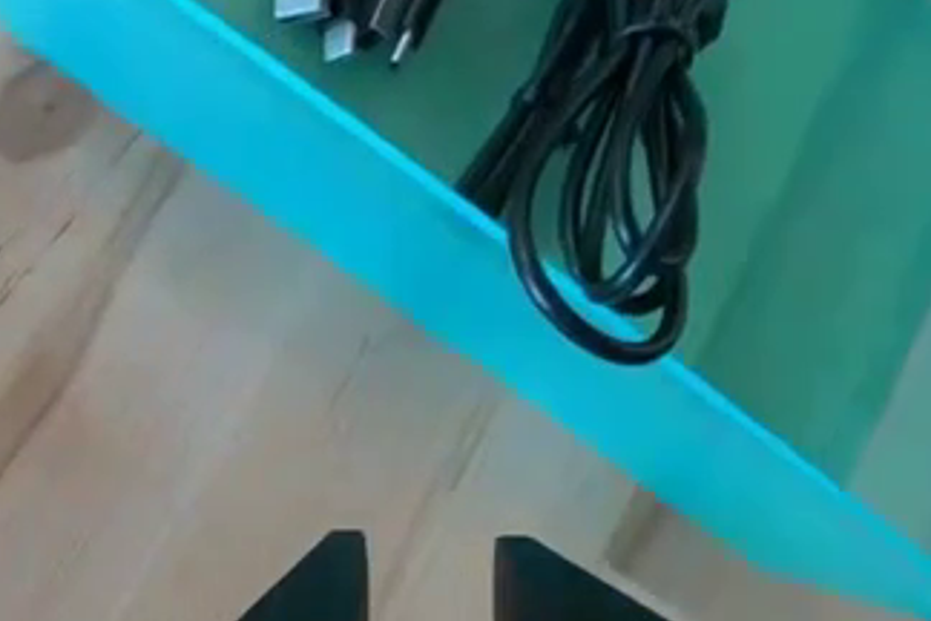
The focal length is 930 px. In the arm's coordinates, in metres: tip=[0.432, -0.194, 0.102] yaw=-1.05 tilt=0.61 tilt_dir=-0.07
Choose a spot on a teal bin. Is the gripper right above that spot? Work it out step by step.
Teal bin: at (918, 412)
Spot straight below the gripper: (228, 570)
Gap right in the image: about 0.178 m
Gap up in the image: about 0.040 m
Image right, in the arm's axes = (cos(yaw), sin(yaw)) = (cos(-1.05), sin(-1.05)) = (0.498, -0.867)
Image up, in the arm's axes = (-sin(yaw), cos(yaw)) = (0.867, 0.498)
Move = gap right * image right + gap up * image up = 0.178 * (0.498, -0.867) + 0.040 * (0.867, 0.498) = (0.123, -0.134) m
Target = tip + move = (0.432, -0.194) + (0.123, -0.134) = (0.555, -0.328) m
Length of the move = sqrt(0.123^2 + (-0.134)^2) = 0.182 m
Lined up (within 0.02 m)? 0.182 >= 0.02, so no
